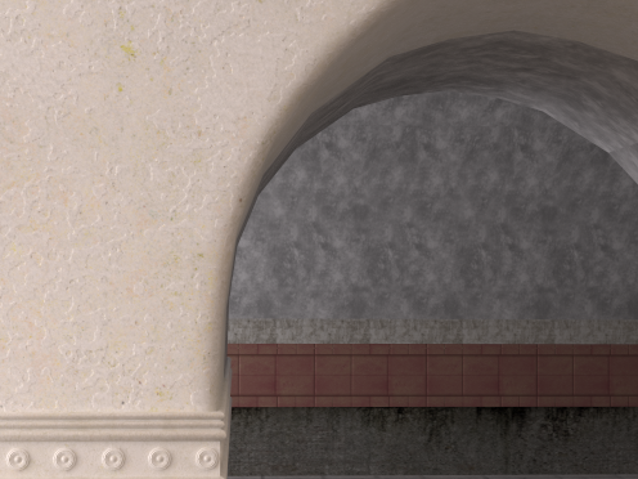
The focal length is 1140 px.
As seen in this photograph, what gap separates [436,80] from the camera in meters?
6.64

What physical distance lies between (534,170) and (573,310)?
164cm

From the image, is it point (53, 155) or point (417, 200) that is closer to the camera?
point (53, 155)

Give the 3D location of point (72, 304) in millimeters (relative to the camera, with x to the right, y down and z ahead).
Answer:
(-843, 222, 3888)

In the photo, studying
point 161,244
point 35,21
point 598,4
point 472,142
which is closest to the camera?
point 35,21

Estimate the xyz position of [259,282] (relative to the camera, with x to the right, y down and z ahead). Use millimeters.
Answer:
(-635, 457, 12077)

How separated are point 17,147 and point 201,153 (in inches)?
23.9

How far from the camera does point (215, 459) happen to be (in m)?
3.93

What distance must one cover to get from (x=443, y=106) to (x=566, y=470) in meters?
4.24

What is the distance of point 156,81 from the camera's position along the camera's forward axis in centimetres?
373

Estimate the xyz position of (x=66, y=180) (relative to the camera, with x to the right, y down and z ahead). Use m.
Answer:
(-0.85, -0.20, 3.81)

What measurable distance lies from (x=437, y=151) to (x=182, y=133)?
26.5ft

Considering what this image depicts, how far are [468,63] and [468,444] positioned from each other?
695cm

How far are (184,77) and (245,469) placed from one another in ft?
29.4

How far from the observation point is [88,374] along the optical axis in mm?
3909

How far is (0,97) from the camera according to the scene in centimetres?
371

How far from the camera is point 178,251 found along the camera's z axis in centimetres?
389

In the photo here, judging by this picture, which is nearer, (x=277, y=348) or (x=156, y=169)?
(x=156, y=169)

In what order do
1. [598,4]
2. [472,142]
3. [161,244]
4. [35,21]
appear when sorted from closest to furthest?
[35,21], [161,244], [598,4], [472,142]

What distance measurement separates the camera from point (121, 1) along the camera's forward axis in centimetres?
361

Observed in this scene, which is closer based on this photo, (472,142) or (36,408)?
(36,408)

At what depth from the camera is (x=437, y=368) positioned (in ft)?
40.1

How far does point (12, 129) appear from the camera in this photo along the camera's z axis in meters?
3.75
